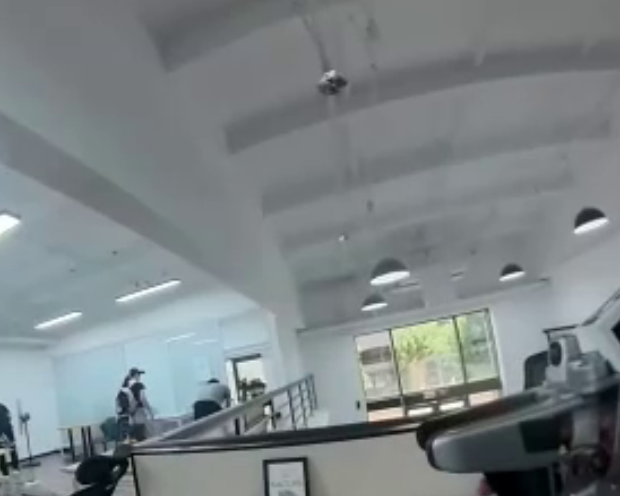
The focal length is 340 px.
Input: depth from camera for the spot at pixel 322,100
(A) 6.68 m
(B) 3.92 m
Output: (B) 3.92 m
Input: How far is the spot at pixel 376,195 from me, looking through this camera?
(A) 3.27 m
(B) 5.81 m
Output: (B) 5.81 m
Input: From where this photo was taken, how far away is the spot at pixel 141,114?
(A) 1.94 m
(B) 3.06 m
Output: (A) 1.94 m
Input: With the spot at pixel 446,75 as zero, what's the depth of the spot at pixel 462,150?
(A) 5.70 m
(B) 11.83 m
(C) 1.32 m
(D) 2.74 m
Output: (C) 1.32 m
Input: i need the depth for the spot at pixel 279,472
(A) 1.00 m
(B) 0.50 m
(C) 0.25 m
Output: (A) 1.00 m
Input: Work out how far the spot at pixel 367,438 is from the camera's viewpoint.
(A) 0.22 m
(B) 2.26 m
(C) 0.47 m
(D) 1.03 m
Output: (D) 1.03 m
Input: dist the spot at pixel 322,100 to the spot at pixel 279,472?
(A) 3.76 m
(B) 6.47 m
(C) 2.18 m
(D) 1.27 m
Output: (A) 3.76 m
